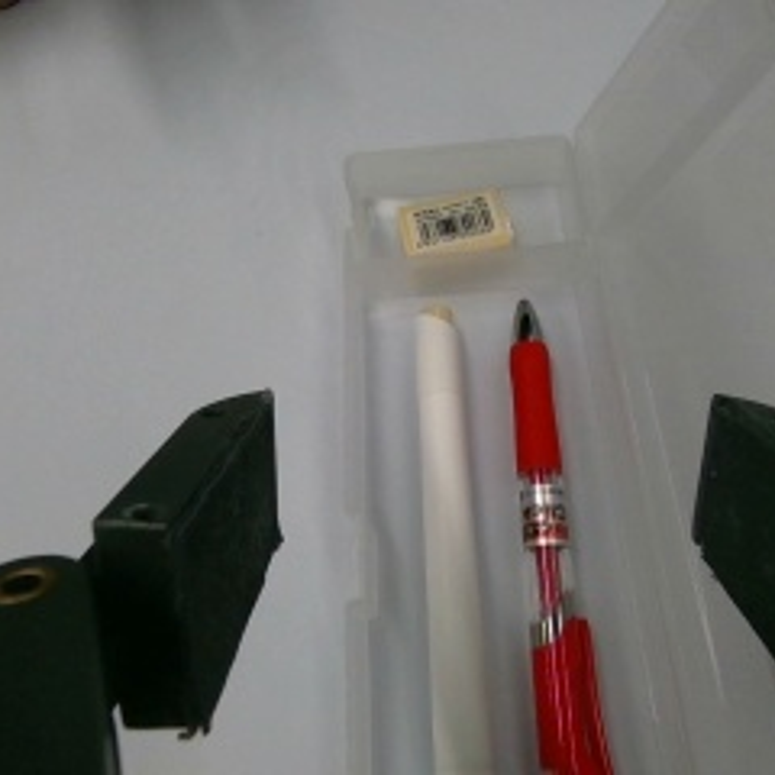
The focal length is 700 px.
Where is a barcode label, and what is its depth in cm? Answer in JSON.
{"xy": [456, 224], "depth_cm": 21.4}
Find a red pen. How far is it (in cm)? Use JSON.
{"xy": [553, 682], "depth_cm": 16.0}
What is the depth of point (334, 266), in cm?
22.8
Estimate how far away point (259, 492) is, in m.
0.09
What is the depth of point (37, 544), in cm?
19.4
